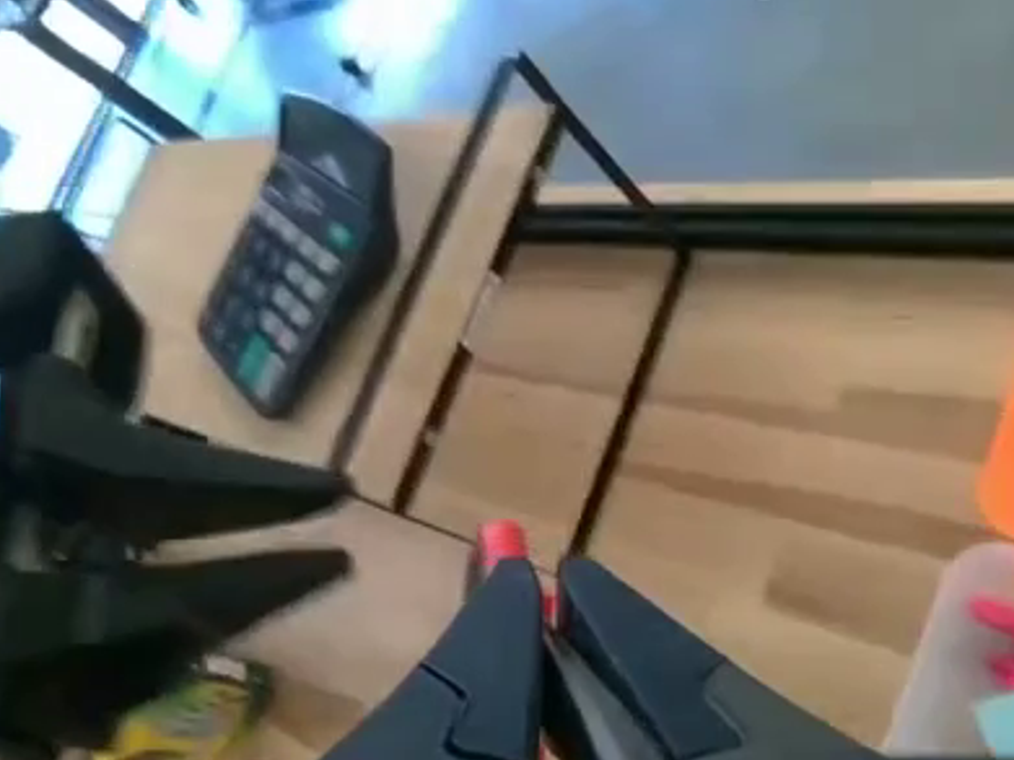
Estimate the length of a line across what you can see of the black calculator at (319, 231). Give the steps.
Actual span: about 14.5 cm
Edge pixels: (253, 406), (361, 122)
Apparent span = sqrt((361 - 253)^2 + (406 - 122)^2) = 304 px
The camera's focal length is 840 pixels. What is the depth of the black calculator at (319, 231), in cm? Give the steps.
Depth = focal length * actual span / apparent span = 840 * 14.5 / 304 = 40.1 cm
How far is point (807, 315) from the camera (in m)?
0.43
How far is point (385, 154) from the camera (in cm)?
37.7
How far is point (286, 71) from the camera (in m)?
2.78
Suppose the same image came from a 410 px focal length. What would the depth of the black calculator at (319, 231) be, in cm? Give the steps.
Depth = focal length * actual span / apparent span = 410 * 14.5 / 304 = 19.6 cm
